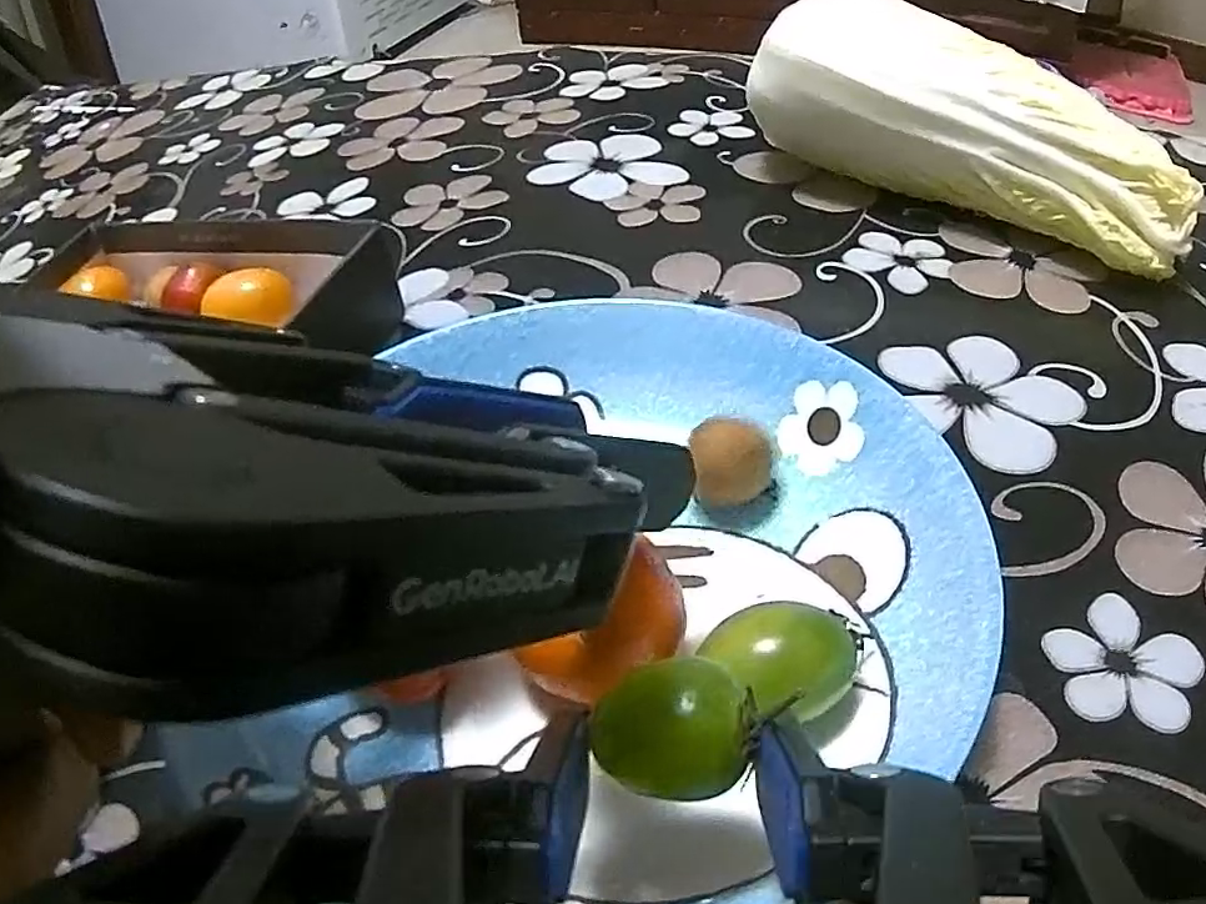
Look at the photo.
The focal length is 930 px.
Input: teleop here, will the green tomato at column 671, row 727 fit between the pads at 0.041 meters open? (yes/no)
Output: Yes
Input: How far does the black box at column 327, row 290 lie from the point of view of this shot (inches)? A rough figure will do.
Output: Depth: 11 inches.
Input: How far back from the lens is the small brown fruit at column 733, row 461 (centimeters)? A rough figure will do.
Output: It's roughly 24 centimeters from the lens.
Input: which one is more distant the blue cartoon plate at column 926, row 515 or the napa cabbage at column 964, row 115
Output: The napa cabbage is the more distant one.
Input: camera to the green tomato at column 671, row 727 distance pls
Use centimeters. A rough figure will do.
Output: It's roughly 13 centimeters from the lens.
